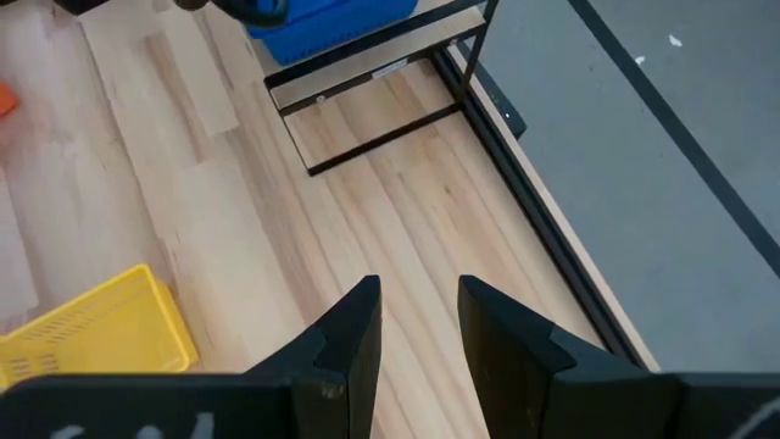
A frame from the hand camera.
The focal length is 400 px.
Q1. Advance the TCP 59 cm along its approach direction: would it remain short of the yellow basket at (115, 331)?
A1. no

Q2. After a 12 cm push forward along its pointing axis, is the end effector still shy of the blue basket at (326, 22)?
A2. yes

Q3. how far left or right do the fingers have to go to be in line with the blue basket at (326, 22)
(in cm)
A3. left by 6 cm

Q4. Work out how far left or right the yellow basket at (115, 331) is from the claw. (in cm)
A4. left by 30 cm

